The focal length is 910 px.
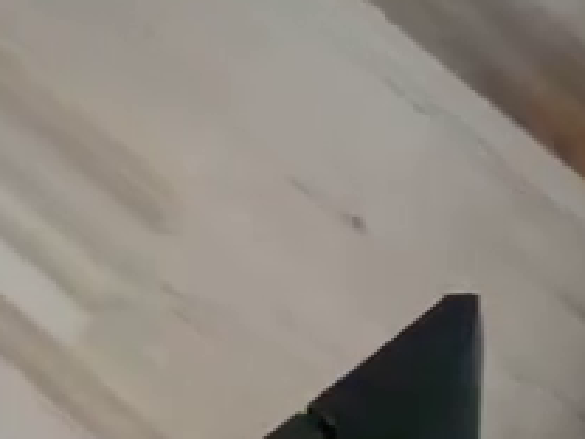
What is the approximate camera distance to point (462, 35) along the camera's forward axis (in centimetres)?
14.0

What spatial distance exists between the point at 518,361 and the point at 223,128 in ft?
0.208

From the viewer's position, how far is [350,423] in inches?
2.95

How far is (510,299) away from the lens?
0.145m

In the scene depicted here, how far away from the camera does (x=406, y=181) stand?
149 millimetres

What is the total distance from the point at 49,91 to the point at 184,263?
3.9 centimetres

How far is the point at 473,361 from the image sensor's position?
3.64 inches

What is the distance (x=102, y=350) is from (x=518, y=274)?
8.1cm

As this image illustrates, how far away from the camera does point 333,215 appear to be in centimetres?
15.6

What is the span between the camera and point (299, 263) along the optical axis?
0.161 m

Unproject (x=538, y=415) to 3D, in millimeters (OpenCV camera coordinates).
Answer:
(40, 32, 147)

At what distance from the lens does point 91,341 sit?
0.603 feet

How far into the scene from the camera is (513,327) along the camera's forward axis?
14.6 cm

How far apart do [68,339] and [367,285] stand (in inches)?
2.40

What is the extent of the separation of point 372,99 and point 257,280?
3.8 centimetres

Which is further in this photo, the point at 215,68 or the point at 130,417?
the point at 130,417

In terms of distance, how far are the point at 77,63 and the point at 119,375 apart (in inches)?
2.24

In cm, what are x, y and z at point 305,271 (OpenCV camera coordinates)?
(0.3, 0.9, 16.1)

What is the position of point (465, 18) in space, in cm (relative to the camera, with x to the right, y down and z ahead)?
(2.7, -3.1, 13.9)
